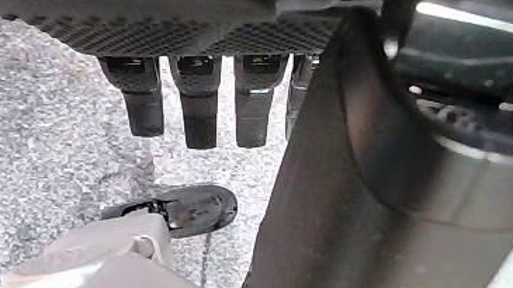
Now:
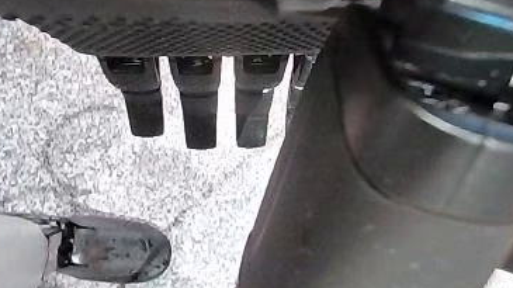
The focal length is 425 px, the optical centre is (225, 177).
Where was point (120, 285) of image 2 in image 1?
[207, 234]
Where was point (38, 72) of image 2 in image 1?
[90, 91]
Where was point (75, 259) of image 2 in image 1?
[172, 225]
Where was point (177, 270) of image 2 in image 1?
[245, 212]
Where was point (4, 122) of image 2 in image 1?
[81, 140]
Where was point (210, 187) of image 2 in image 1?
hidden
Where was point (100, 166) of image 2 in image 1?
[162, 150]
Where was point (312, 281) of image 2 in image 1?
on the gripper
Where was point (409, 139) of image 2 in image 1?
on the gripper
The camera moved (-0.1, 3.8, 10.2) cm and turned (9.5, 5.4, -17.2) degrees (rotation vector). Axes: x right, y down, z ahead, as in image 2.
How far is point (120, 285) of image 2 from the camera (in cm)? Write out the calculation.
Match in image 1: (207, 234)
Lens distortion: small
Without the rotation = (207, 234) rotated by (-9.5, -5.4, 17.2) degrees = (138, 293)
Shift in x = 138 - 120 = 18 px
Pixels from centre = 138 - 225 = -87 px
Depth = (focal length * move right - pixels from centre * move ahead) / shift = (425 * (-0.1) - (-87) * 10.2) / 18 = (-42.5 - (-887.4)) / 18 = 844.9 / 18 = 46.9 cm
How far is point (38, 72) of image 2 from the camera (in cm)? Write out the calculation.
Match in image 1: (90, 91)
Lens distortion: small
Without the rotation = (90, 91) rotated by (-9.5, -5.4, 17.2) degrees = (71, 118)
Shift in y = 118 - 72 = 46 px
Pixels from centre = 118 - 177 = -59 px
Depth = (focal length * move down - pixels from centre * move ahead) / shift = (425 * 3.8 - (-59) * 10.2) / 46 = (1615 - (-601.8)) / 46 = 2216.8 / 46 = 48.2 cm
